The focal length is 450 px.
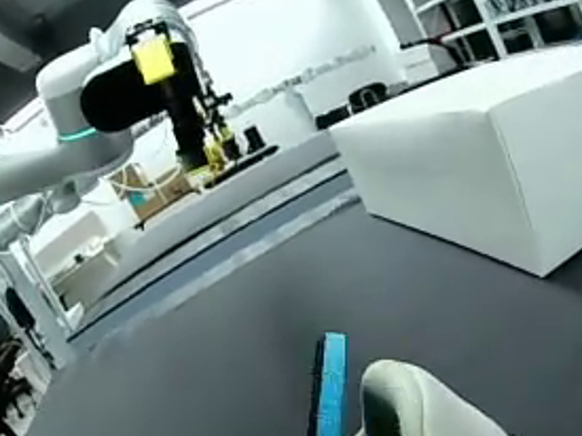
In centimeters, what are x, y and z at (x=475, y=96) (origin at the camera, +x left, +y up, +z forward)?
(-14.8, 10.8, 34.1)

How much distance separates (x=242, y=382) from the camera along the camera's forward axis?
394 millimetres

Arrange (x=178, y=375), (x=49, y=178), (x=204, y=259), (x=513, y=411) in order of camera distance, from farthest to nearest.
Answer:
(x=204, y=259)
(x=49, y=178)
(x=178, y=375)
(x=513, y=411)

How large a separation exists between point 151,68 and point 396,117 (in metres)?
0.23

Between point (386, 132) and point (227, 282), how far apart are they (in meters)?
0.38

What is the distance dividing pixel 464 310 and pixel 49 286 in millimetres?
2006

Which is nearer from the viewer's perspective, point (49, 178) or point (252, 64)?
point (49, 178)

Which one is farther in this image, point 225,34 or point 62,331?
point 225,34

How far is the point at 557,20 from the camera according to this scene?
122.81 inches

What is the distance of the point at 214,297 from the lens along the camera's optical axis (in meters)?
0.68

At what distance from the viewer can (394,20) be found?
4526mm

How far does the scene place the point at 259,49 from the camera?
14.707 ft

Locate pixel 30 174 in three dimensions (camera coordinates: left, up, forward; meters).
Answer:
(0.360, 0.081, 0.547)

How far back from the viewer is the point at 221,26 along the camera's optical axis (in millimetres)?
4422

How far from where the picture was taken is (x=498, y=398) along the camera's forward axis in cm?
22.2

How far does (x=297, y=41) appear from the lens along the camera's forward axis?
14.810 ft

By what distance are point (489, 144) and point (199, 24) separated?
4725 millimetres

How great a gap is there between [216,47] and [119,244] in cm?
224.4

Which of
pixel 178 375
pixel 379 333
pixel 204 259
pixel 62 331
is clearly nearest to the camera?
pixel 379 333

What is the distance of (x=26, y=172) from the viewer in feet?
1.78

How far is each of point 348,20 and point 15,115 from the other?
369.9 cm

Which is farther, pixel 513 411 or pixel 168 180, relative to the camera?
pixel 168 180

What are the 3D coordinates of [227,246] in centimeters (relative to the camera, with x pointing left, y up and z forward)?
(15.7, -6.8, 109.6)
